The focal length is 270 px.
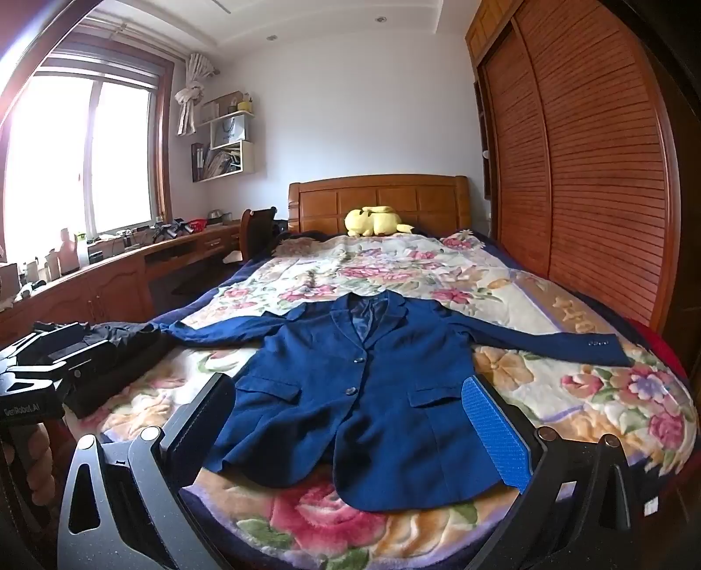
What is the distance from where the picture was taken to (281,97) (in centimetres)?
175.5

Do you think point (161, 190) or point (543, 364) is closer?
point (543, 364)

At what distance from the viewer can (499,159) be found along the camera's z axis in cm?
135.1

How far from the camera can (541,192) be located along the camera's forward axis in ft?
3.141

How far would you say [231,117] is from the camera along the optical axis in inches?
66.46

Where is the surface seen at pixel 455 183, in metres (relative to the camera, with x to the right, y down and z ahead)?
(0.787, -0.825, 1.792)

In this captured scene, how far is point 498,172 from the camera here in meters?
1.398

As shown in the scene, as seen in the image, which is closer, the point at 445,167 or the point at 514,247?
the point at 514,247

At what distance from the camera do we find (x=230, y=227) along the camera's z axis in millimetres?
1864

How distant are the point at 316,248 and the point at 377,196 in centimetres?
61.8

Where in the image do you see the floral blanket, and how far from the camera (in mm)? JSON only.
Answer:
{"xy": [570, 386], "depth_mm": 370}

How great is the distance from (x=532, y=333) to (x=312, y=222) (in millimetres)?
1728

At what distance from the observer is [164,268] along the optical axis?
4.045 ft

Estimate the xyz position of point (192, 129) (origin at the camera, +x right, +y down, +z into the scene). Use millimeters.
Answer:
(-1165, -1227, 1502)

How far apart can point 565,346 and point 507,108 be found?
1389 millimetres

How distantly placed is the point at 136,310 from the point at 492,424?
4.767 feet

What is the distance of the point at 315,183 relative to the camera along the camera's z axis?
6.419 ft

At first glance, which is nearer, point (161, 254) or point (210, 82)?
point (161, 254)
